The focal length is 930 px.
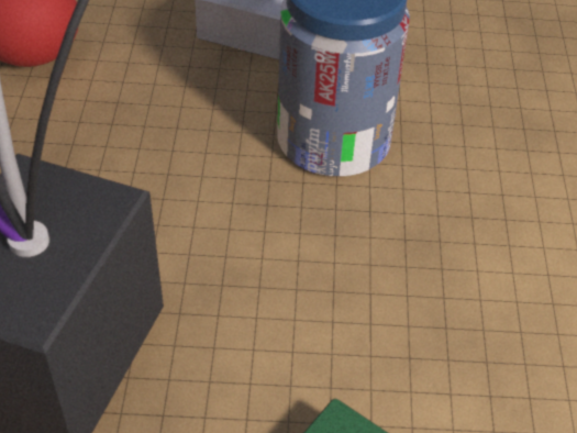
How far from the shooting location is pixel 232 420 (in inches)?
20.11

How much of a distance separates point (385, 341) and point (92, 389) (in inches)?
6.68

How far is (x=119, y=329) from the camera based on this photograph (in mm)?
497

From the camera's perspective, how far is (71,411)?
1.529 feet

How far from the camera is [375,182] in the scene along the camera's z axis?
634mm

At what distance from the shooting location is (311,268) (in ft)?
1.911

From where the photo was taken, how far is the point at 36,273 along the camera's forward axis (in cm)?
44.4

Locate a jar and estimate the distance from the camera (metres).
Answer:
(341, 63), 0.557 metres

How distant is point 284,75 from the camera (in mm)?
595

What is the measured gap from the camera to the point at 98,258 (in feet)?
1.480

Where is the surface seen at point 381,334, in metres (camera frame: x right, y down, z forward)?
(0.055, 0.070, 0.551)

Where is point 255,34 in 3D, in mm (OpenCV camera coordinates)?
(-25, -137, 706)
